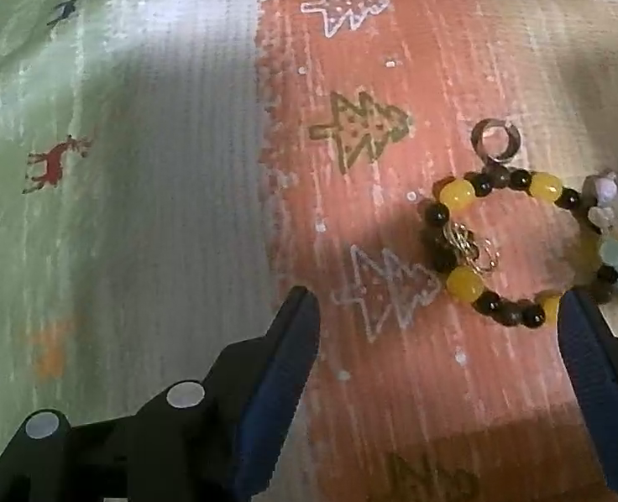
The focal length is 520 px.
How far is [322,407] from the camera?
18.2cm

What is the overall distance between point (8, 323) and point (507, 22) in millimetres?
274

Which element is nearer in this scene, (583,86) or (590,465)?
(590,465)

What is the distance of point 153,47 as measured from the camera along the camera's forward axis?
0.746ft

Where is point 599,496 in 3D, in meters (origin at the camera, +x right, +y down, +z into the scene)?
(0.104, 0.101, 0.161)

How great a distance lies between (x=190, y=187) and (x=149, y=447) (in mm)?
147

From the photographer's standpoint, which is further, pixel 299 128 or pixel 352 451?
pixel 299 128

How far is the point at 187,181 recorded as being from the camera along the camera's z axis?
0.21 meters

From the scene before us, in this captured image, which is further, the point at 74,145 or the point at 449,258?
the point at 74,145

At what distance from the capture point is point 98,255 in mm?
203

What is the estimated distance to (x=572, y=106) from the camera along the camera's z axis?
21.2cm

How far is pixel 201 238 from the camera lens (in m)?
0.20

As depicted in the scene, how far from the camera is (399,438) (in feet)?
0.59

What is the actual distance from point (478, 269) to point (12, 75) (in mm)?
238

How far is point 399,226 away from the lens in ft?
0.66

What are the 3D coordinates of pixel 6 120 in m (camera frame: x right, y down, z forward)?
(-0.154, -0.055, 0.218)
